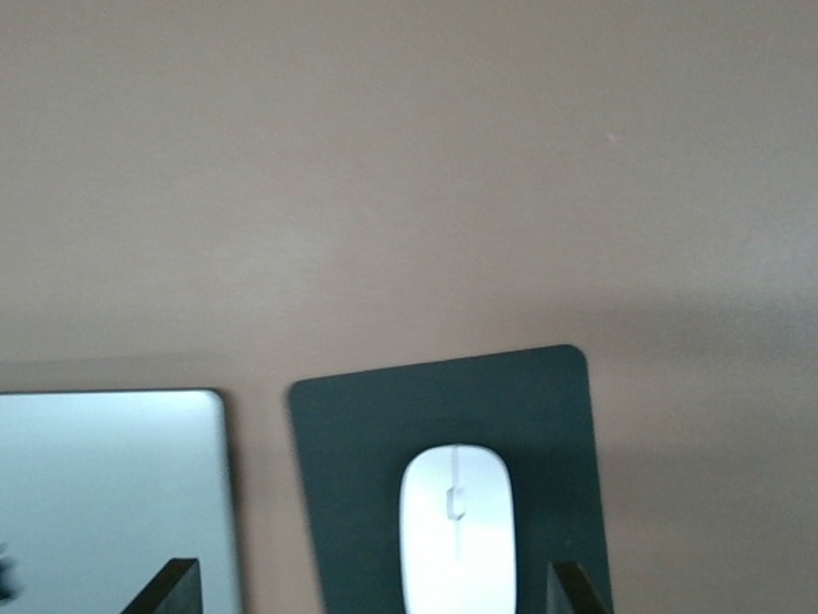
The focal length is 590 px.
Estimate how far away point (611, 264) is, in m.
0.300
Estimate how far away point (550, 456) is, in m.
0.315
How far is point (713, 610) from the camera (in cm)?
31.8
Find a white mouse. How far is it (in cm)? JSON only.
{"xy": [456, 491], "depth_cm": 30.8}
